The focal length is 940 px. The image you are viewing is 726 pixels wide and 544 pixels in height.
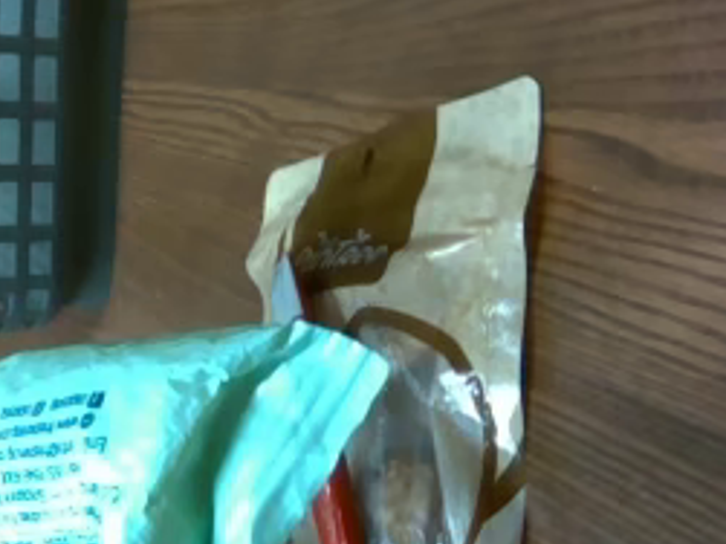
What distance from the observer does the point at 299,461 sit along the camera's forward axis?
0.08m

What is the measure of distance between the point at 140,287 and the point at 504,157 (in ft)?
1.01

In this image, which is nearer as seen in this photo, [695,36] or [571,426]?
[695,36]

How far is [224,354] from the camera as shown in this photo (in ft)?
0.26

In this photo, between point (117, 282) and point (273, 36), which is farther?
point (117, 282)

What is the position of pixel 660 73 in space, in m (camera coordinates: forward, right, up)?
(0.266, 0.073, 0.050)

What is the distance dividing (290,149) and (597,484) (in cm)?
19.7

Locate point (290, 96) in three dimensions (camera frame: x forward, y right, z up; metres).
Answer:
(0.411, -0.032, 0.074)

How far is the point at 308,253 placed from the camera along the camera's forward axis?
0.36 m

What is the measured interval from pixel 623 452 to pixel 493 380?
45 millimetres

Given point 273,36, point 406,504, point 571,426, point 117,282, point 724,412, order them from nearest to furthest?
1. point 724,412
2. point 571,426
3. point 406,504
4. point 273,36
5. point 117,282

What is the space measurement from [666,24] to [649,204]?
45 mm

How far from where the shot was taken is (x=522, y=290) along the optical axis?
29.9cm

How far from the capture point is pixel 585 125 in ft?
0.94

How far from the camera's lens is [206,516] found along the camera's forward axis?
7.8 cm

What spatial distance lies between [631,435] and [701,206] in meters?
0.06

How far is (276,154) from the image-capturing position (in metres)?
0.42

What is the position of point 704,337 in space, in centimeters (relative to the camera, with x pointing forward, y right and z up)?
(25.5, 8.2, -1.7)

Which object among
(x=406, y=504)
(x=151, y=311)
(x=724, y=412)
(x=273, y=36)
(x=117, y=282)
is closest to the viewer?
(x=724, y=412)

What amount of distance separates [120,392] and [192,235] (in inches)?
16.64

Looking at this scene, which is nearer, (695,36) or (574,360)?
(695,36)

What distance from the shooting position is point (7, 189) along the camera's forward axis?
53.0 centimetres

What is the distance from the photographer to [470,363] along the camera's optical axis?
1.001ft
